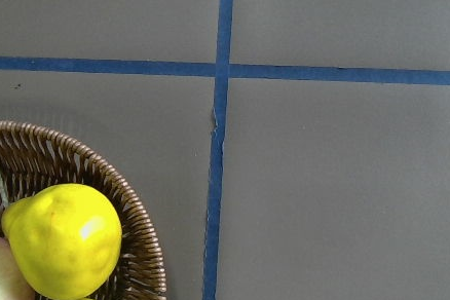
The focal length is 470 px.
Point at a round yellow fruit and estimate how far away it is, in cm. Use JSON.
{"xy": [63, 230], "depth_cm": 28.6}
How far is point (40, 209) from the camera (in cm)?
29.0
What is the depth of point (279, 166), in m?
0.354
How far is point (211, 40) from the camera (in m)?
0.354
